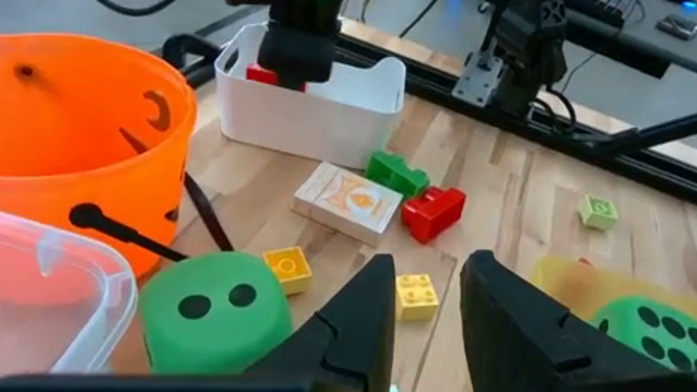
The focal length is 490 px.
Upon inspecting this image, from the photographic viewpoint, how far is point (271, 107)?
0.499m

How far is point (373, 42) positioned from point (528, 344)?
0.776 m

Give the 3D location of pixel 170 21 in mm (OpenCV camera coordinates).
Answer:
(-959, -946, 2677)

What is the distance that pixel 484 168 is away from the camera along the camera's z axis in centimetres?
59.3

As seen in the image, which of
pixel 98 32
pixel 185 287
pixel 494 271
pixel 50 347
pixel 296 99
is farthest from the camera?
pixel 98 32

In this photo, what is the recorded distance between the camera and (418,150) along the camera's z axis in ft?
1.951

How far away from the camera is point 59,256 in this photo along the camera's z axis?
21.9 cm

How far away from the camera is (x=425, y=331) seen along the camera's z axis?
39.8cm

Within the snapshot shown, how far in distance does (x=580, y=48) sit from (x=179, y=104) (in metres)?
0.909

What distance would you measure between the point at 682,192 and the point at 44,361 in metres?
0.720

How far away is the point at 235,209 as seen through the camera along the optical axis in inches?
18.21

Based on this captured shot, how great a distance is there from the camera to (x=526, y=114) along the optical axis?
0.677m

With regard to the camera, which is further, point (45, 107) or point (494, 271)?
point (45, 107)

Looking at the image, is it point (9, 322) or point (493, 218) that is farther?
point (493, 218)

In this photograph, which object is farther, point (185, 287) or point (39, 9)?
point (39, 9)

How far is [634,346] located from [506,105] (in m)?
0.421

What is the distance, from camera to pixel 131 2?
2770 mm

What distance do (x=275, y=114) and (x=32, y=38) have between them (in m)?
0.211

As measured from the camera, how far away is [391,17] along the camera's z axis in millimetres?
3085

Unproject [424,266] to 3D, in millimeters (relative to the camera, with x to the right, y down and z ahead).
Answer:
(71, 65, 452)

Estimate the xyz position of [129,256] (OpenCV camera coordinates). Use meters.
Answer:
(-0.148, 0.041, 0.342)

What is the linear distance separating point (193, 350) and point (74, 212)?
0.327ft

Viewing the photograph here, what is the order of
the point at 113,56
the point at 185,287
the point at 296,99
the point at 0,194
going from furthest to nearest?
the point at 296,99, the point at 113,56, the point at 185,287, the point at 0,194
